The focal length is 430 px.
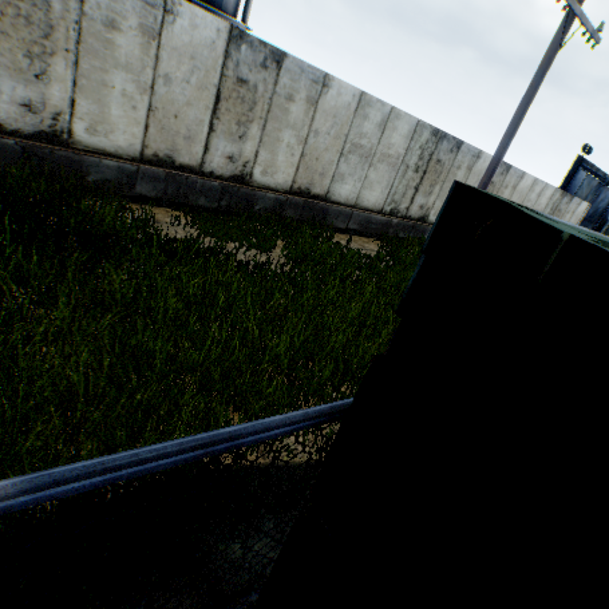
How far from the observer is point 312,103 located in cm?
1041

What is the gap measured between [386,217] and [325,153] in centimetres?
346

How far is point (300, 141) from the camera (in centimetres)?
1078

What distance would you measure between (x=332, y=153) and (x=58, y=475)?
11.5 metres

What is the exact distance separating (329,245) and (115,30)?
219 inches

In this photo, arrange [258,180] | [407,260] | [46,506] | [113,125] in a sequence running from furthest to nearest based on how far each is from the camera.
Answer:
[407,260] → [258,180] → [113,125] → [46,506]

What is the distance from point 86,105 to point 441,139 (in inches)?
388

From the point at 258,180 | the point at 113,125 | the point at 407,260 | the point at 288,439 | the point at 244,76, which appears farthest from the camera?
the point at 407,260

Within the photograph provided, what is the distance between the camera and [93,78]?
7994mm

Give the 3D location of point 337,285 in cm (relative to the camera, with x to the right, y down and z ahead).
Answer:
(68, -35, 815)

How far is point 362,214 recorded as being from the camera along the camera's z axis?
1322cm

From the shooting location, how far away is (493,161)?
27.2 ft

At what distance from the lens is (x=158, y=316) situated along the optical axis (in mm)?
5320

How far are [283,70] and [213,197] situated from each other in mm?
3159

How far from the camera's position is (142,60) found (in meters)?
8.23

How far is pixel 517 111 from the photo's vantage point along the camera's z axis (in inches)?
311

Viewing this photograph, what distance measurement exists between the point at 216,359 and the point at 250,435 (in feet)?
13.0

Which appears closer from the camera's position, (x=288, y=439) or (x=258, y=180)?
(x=288, y=439)

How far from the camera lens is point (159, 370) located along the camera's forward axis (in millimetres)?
4519

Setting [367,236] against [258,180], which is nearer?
[258,180]

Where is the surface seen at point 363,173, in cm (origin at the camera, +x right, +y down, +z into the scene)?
(176, -378, 1241)

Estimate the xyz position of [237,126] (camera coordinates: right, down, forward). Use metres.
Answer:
(-1.40, -3.89, 9.76)

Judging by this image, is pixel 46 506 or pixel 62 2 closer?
pixel 46 506
